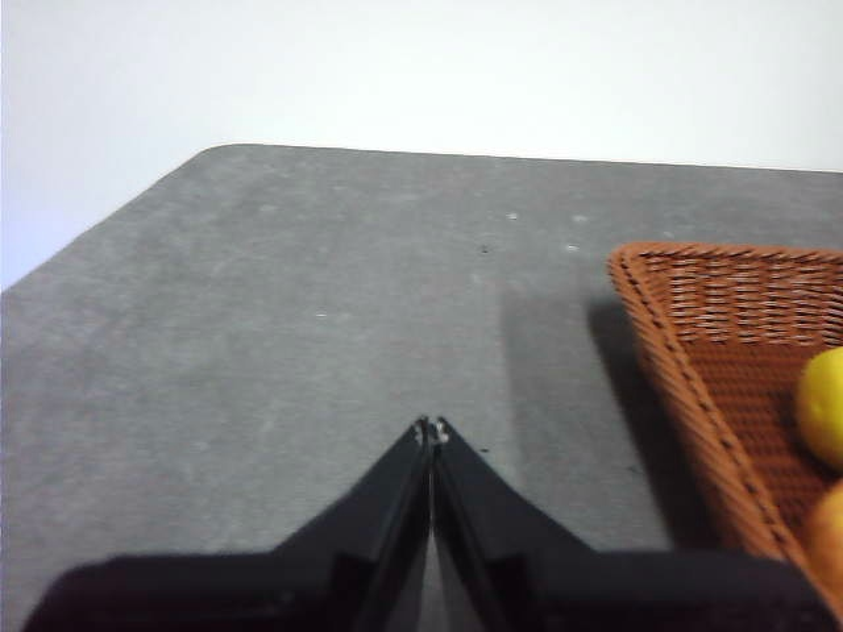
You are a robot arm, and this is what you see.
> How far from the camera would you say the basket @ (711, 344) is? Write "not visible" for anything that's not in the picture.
about 0.377 m
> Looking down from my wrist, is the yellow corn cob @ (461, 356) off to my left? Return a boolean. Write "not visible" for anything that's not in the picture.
not visible
